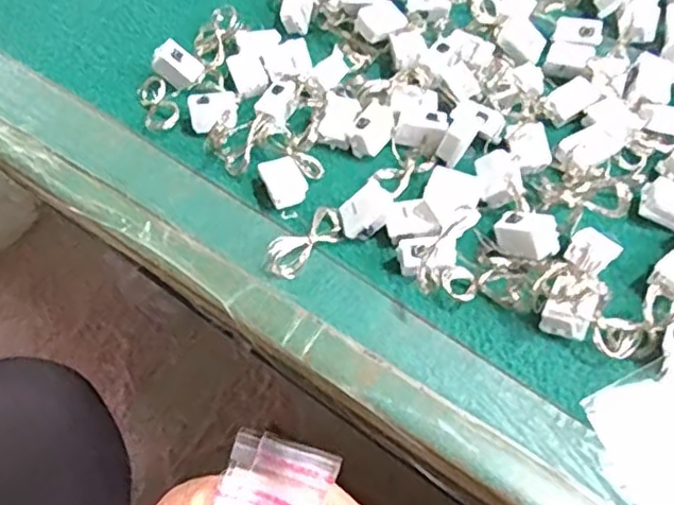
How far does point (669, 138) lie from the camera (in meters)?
0.376

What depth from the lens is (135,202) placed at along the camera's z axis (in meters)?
0.374

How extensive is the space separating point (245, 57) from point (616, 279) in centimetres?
24.6

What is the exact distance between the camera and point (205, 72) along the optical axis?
1.363ft

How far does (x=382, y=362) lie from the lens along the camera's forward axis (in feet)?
1.056

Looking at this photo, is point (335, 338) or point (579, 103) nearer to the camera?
point (335, 338)

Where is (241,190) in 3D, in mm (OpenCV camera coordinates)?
(-54, -35, 377)

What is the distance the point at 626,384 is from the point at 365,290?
12.4 centimetres

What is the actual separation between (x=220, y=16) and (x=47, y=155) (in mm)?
140

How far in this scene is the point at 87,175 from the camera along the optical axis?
38.5cm

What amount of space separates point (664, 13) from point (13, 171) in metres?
0.408

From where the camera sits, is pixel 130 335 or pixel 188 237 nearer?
pixel 188 237

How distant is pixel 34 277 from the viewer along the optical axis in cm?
100.9

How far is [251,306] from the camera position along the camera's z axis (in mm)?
337

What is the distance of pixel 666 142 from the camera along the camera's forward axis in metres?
0.373

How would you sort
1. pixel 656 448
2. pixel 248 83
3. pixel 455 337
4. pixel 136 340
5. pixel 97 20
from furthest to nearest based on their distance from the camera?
pixel 136 340 → pixel 97 20 → pixel 248 83 → pixel 455 337 → pixel 656 448

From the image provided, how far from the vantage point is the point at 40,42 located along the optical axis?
44.8 cm

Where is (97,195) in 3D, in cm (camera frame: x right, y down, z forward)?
(-13.6, -3.2, 37.6)

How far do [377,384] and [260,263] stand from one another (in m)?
0.088

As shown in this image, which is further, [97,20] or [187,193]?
[97,20]

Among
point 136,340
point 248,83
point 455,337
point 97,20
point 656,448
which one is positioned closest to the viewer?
point 656,448

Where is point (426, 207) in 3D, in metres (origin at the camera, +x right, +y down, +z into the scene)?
(0.045, -0.023, 0.351)

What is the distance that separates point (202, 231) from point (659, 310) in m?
0.226
